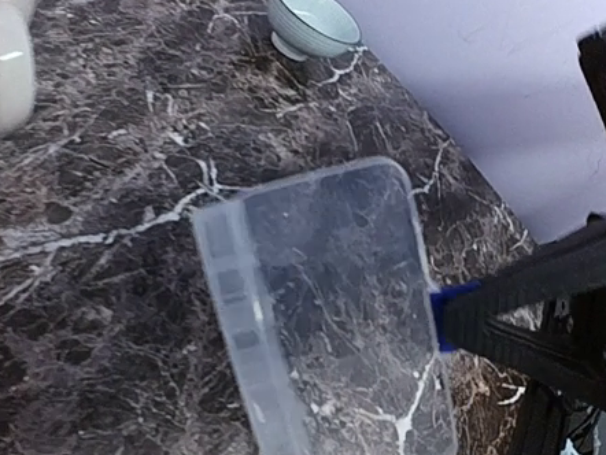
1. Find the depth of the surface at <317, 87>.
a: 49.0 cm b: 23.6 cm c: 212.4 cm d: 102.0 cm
a
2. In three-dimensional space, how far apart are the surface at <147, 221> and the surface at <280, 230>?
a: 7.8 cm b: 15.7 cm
b
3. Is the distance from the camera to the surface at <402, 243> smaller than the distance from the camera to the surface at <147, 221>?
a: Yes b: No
a
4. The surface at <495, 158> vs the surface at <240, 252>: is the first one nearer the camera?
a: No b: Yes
a
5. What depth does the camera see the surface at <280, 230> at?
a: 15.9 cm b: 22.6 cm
a
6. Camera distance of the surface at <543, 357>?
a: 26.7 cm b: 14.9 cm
b
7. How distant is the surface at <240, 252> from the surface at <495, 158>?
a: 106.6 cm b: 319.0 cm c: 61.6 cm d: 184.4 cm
c
